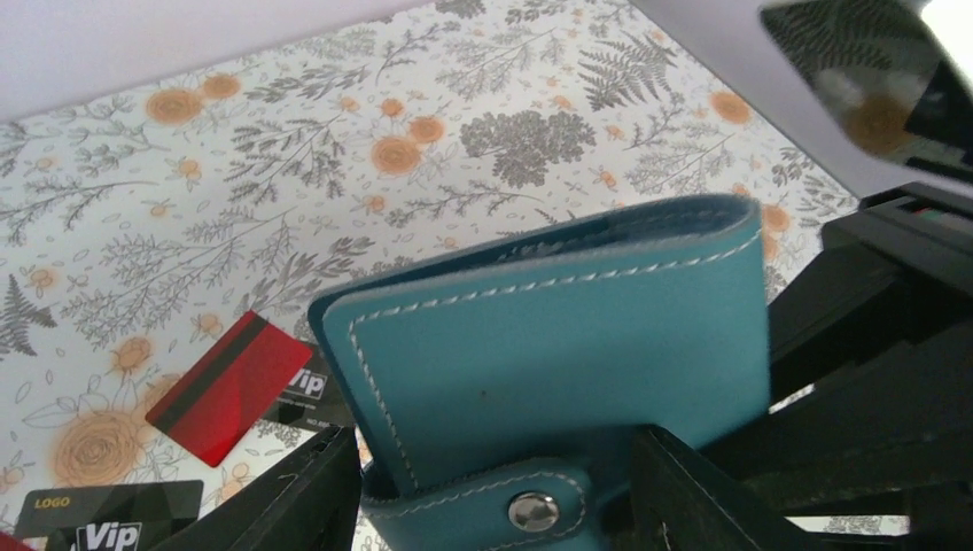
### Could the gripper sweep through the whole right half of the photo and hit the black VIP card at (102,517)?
no

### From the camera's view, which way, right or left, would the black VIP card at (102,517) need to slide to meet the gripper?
right

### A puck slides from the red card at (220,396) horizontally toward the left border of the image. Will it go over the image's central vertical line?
no

